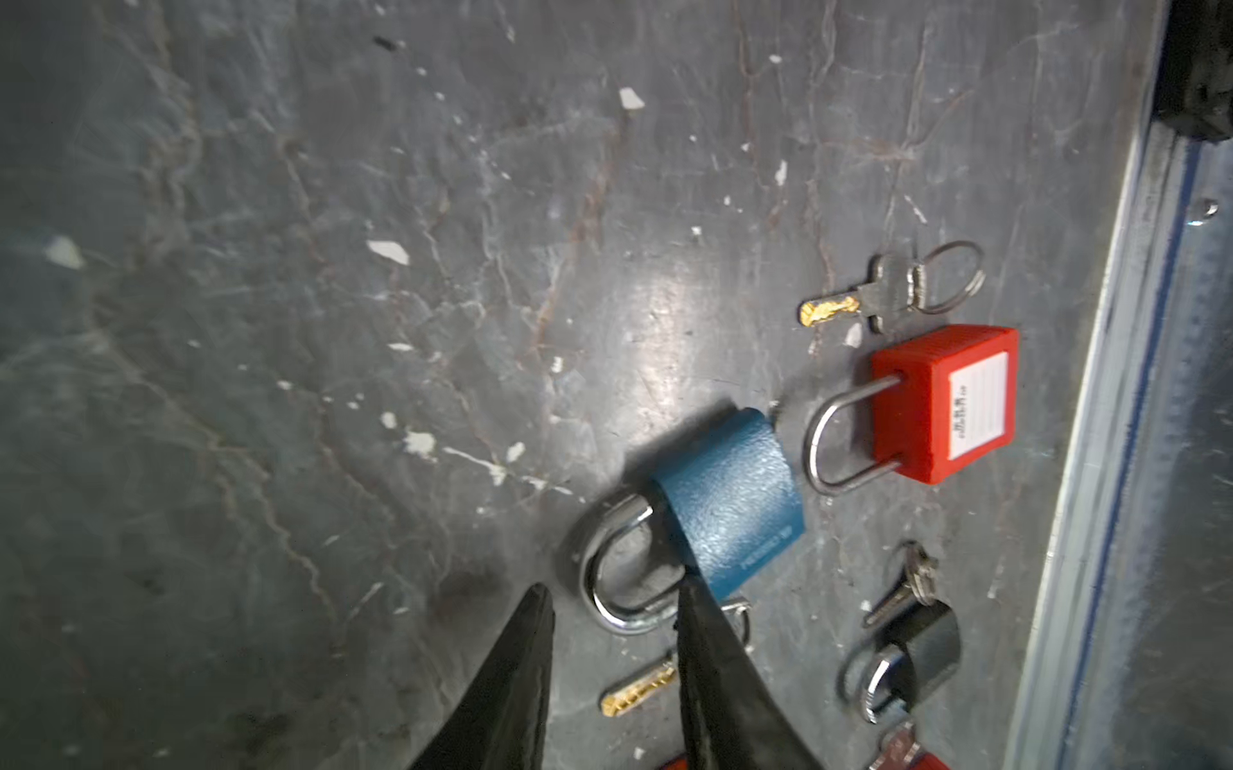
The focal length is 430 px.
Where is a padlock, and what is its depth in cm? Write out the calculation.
Position in the image: (939, 389)
Opposite edges: (904, 343), (920, 480)
Size in the image = √((920 − 904)² + (480 − 343)²) = 138 px
Actual size ≈ 4.1 cm
Distance from the camera = focal length × actual size / size in the image = 430 × 4.1 / 138 = 12.8 cm
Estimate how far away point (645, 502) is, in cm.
11.0
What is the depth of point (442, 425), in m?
0.093
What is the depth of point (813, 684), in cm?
15.7
